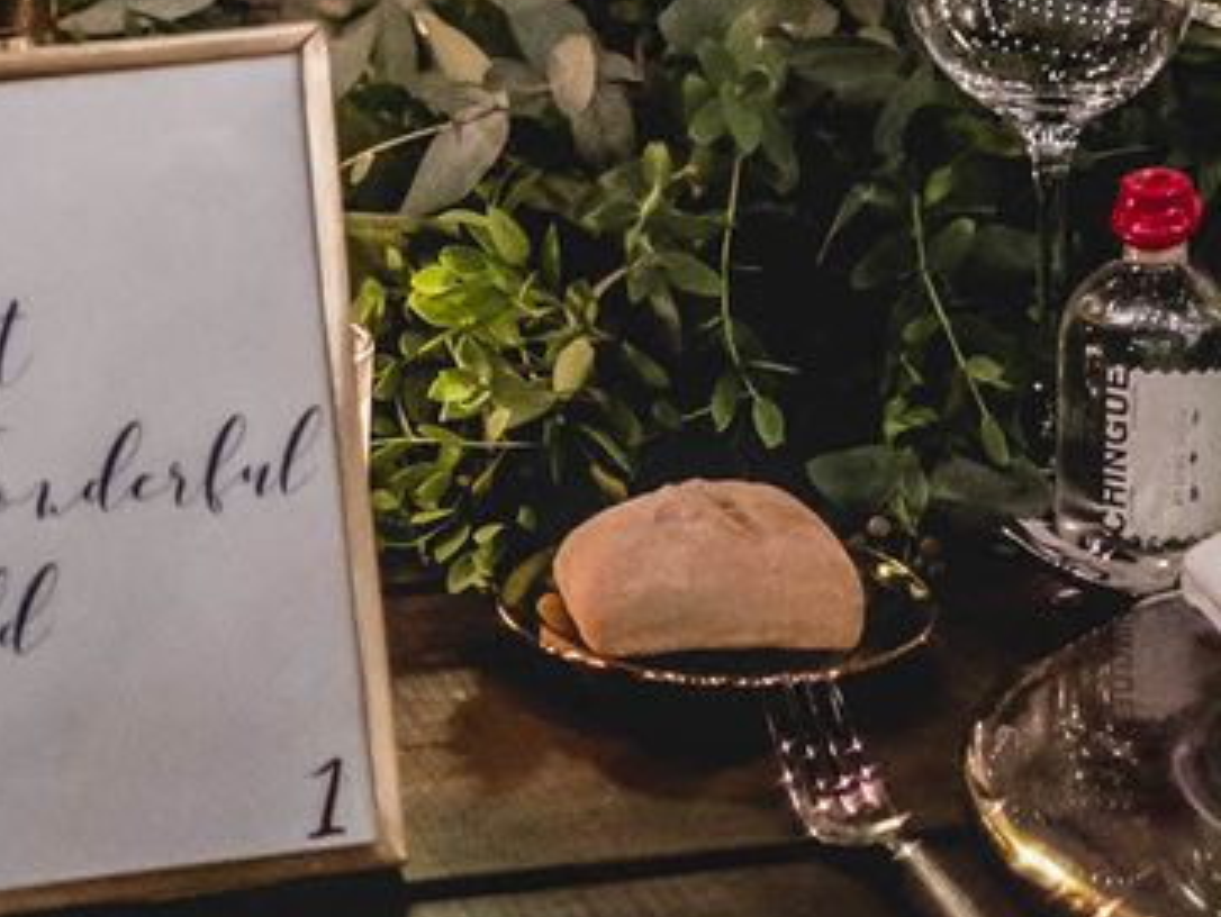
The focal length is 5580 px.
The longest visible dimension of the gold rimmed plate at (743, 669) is 0.1 m.
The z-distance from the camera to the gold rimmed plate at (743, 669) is 1.5 m.
